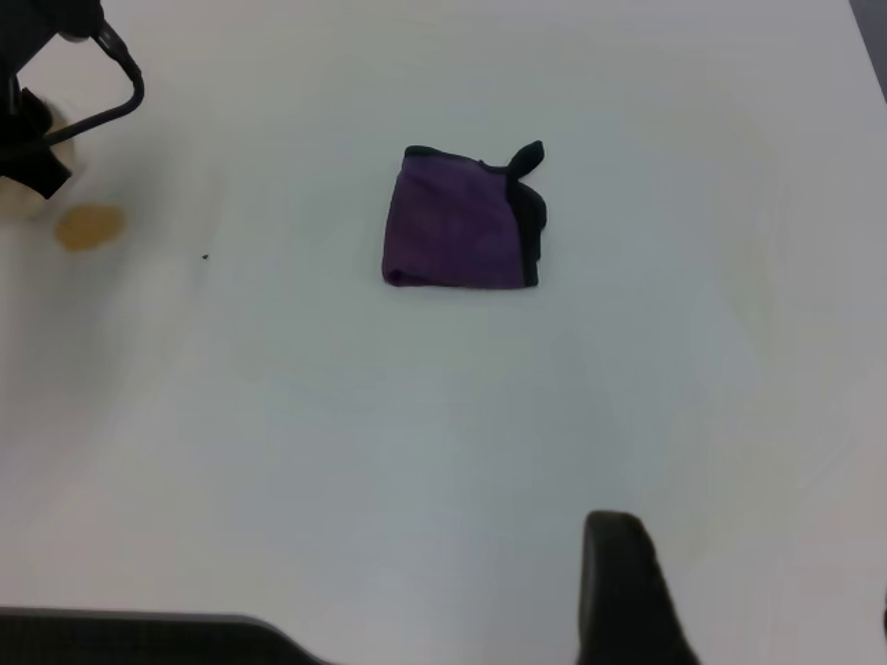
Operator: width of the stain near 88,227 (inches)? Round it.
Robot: 2
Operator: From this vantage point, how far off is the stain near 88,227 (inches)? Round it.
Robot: 24
